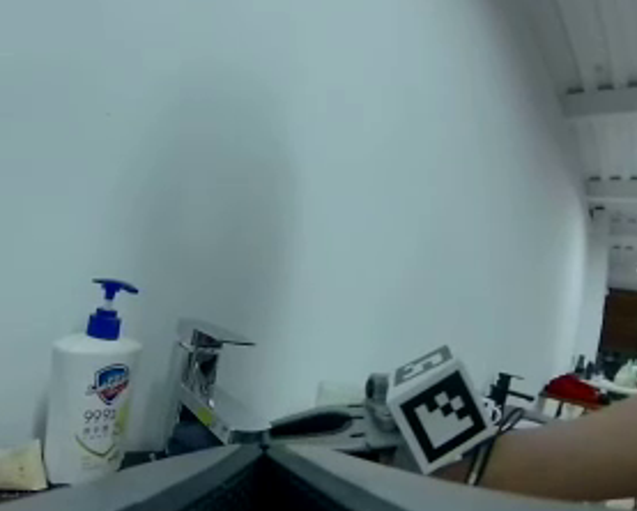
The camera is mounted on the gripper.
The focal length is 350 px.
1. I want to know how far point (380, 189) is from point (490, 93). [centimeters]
76.3 centimetres
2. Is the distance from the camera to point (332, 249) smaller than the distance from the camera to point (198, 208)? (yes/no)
no
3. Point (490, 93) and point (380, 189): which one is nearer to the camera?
point (380, 189)
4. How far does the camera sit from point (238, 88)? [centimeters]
43.7 centimetres
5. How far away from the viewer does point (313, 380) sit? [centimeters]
56.5 centimetres
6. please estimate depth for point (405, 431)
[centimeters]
23.1 centimetres
